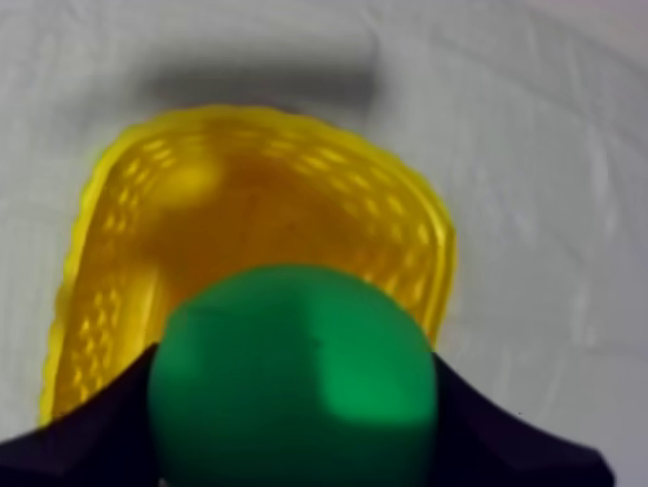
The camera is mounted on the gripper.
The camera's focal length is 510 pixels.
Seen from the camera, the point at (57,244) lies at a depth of 281 millimeters.
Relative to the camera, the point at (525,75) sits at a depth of 362 millimeters.
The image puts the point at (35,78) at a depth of 270 millimeters.
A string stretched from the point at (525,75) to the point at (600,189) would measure 120 millimeters.
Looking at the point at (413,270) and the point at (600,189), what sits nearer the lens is the point at (413,270).
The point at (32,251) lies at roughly 277 millimeters from the camera.
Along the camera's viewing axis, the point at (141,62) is 288 millimeters out.
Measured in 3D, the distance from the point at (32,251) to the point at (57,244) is 18 millimeters.
